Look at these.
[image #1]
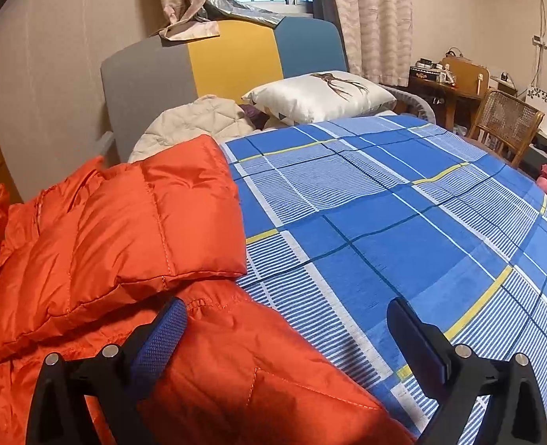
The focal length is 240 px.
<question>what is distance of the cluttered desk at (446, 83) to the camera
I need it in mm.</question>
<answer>approx. 1204 millimetres</answer>
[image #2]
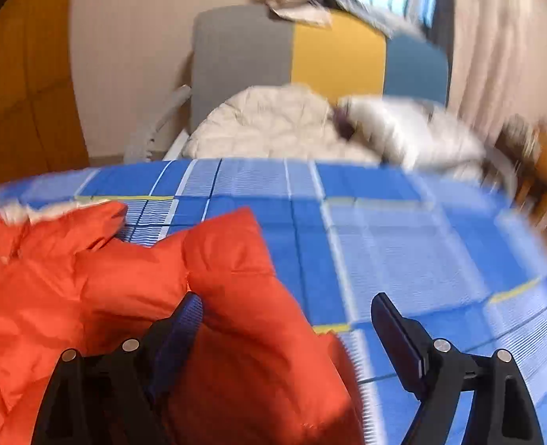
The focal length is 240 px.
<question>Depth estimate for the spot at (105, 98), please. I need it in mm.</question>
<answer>approx. 1087 millimetres</answer>
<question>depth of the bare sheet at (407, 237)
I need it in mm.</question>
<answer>approx. 262 millimetres</answer>
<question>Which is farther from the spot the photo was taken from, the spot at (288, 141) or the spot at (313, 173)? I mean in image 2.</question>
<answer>the spot at (288, 141)</answer>
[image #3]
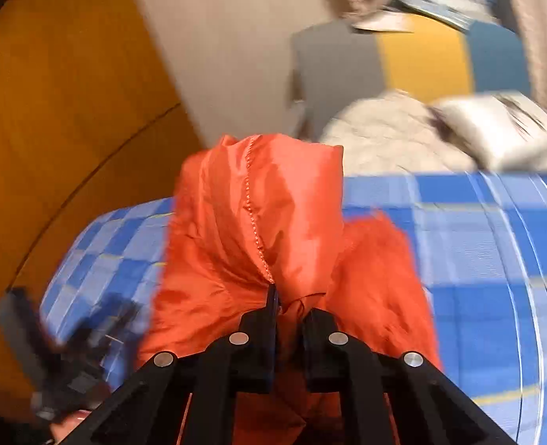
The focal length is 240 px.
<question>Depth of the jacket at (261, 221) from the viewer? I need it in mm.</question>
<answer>approx. 137 millimetres</answer>
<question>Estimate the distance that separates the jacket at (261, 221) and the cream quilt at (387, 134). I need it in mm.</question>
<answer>approx. 802 millimetres</answer>
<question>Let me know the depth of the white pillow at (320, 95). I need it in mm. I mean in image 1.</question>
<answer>approx. 692 millimetres</answer>
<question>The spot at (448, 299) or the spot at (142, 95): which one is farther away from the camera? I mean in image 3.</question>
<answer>the spot at (142, 95)</answer>
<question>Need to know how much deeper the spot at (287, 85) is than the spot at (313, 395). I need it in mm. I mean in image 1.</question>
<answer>approx. 642 millimetres</answer>
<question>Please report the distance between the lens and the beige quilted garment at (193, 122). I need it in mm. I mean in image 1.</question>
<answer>approx. 747 millimetres</answer>
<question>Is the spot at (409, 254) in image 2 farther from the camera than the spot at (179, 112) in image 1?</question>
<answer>no</answer>
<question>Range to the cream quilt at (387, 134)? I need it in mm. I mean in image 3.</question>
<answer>approx. 755 millimetres</answer>
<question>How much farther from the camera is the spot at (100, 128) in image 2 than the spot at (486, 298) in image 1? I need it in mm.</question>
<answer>1088 millimetres</answer>
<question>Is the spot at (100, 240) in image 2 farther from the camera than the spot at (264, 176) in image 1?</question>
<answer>no</answer>
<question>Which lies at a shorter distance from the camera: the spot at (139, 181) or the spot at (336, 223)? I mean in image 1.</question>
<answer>the spot at (139, 181)</answer>
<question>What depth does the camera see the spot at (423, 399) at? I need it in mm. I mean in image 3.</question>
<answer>approx. 46 millimetres</answer>
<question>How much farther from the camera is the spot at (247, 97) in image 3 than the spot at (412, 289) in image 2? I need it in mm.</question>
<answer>1232 millimetres</answer>
